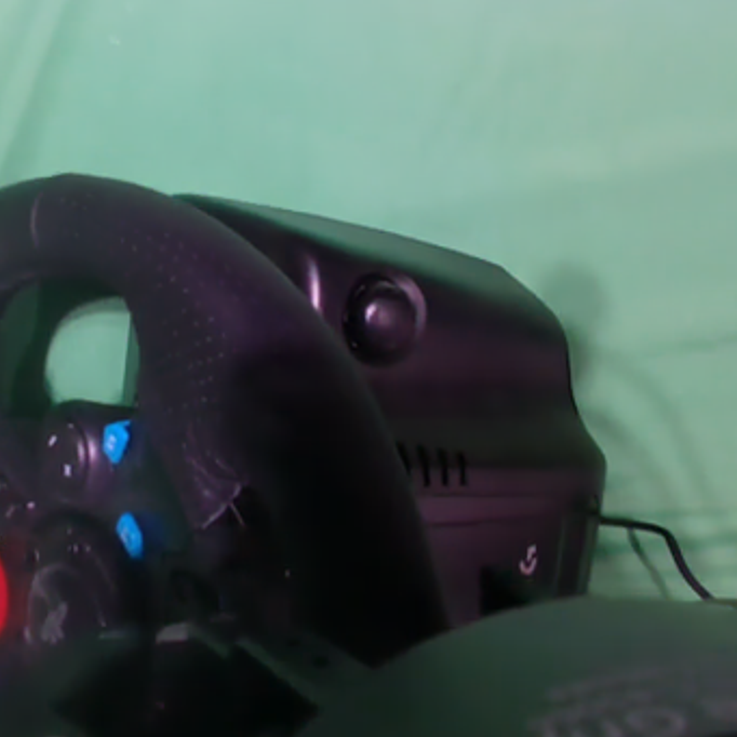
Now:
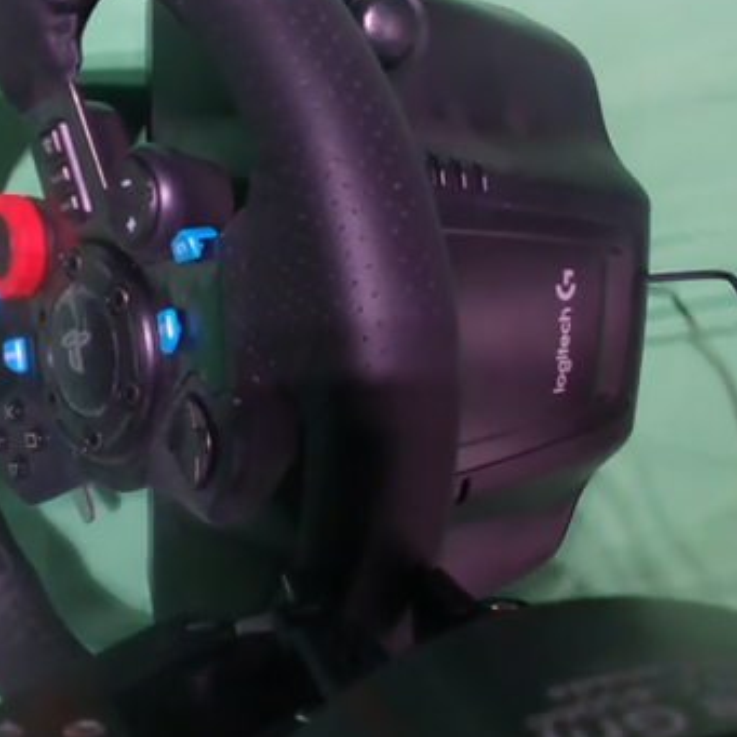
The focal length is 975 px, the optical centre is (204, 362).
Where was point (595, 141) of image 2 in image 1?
[564, 410]
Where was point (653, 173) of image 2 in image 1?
[624, 411]
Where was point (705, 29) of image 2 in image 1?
[690, 278]
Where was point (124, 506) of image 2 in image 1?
hidden
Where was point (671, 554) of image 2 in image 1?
out of view
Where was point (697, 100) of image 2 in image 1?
[674, 345]
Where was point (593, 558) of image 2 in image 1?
out of view
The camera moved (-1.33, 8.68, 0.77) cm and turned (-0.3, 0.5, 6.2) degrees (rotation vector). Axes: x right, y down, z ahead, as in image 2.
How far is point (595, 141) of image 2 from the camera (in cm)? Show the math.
In image 1: (564, 410)
Lens distortion: small
With the camera's turn undone = (564, 410) rotated by (0.3, -0.5, -6.2) degrees = (557, 366)
Disparity in y = 366 − 141 = 225 px
Pixels from centre = 366 − 362 = 4 px
Depth = (focal length × move down − pixels from centre × move ahead) / disparity = (975 × 8.68 − 4 × 0.77) / 225 = (8463 − 3.08) / 225 = 8459.92 / 225 = 37.6 cm
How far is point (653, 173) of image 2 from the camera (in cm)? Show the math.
In image 1: (624, 411)
Lens distortion: small
With the camera's turn undone = (624, 411) rotated by (0.3, -0.5, -6.2) degrees = (616, 361)
Disparity in y = 361 − 173 = 188 px
Pixels from centre = 361 − 362 = -1 px
Depth = (focal length × move down − pixels from centre × move ahead) / disparity = (975 × 8.68 − (-1) × 0.77) / 188 = (8463 − (-0.77)) / 188 = 8463.77 / 188 = 45.0 cm
